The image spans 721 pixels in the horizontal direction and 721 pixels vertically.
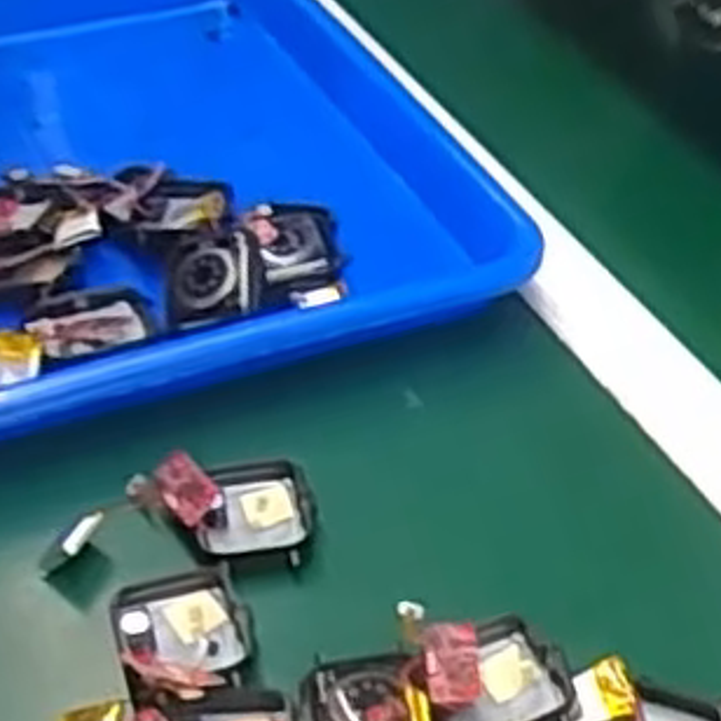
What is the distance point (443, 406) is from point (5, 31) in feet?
1.098

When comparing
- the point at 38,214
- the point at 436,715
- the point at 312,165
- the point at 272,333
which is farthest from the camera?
the point at 312,165

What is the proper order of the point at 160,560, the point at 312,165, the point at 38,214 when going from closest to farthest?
1. the point at 160,560
2. the point at 38,214
3. the point at 312,165

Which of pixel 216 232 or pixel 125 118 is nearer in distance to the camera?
pixel 216 232

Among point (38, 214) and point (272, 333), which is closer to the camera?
point (272, 333)

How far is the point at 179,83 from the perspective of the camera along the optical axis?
73.0cm

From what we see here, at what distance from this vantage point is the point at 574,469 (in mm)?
499

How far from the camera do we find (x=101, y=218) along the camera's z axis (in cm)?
57.1

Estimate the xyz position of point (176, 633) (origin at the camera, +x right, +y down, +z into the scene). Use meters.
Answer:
(-0.055, 0.082, 0.432)

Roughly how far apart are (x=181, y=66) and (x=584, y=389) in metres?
0.311

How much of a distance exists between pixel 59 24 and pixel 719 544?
1.441ft

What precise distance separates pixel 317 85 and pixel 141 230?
0.169m

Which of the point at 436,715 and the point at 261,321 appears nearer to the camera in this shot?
the point at 436,715

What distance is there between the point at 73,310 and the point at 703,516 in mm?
241

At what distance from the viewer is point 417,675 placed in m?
0.391

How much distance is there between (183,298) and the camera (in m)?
0.532

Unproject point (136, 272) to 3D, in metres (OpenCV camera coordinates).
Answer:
(-0.084, -0.033, 0.558)

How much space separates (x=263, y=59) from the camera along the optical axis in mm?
732

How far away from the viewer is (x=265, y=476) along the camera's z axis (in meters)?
0.480

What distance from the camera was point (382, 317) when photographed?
0.519m

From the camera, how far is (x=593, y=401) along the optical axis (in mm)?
521

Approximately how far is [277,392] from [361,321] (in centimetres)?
4.1

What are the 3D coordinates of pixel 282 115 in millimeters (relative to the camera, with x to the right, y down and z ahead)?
(-35, -113, 680)
